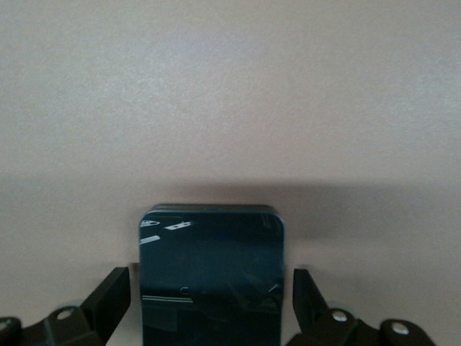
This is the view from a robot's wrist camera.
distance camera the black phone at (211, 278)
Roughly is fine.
Somewhere near 140 millimeters.

